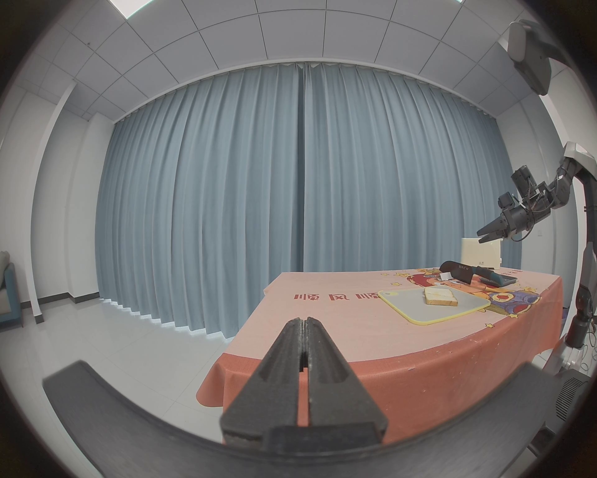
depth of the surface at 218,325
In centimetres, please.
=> About 125.9 cm.
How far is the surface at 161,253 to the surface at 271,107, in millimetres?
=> 1684 mm or so.
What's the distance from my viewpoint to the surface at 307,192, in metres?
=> 1.166 m from the camera.
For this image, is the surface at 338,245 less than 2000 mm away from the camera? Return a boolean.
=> True
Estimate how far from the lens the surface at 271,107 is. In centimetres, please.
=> Roughly 118.7 cm.
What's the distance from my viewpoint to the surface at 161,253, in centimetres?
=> Maybe 124.0 cm.
